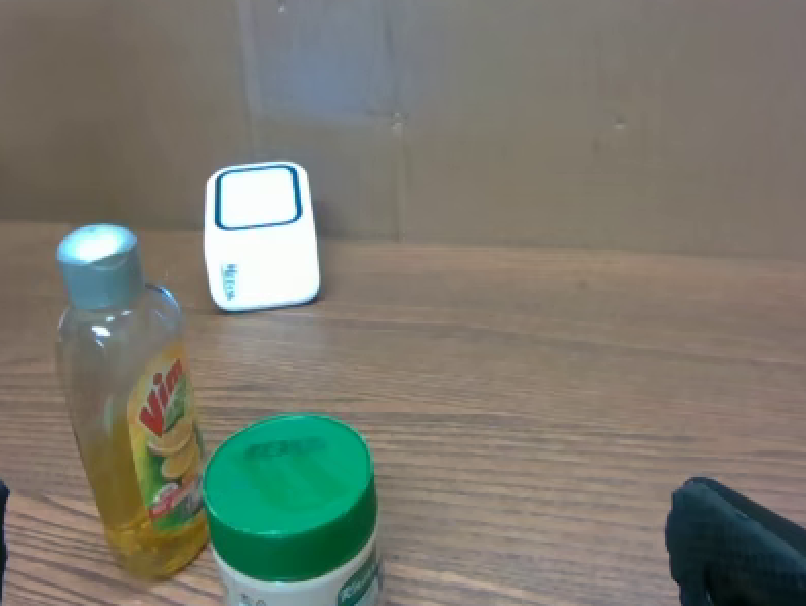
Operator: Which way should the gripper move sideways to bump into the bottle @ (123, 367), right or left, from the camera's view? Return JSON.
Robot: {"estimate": "left"}
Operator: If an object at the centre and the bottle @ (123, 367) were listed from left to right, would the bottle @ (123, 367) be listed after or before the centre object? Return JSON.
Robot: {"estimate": "before"}
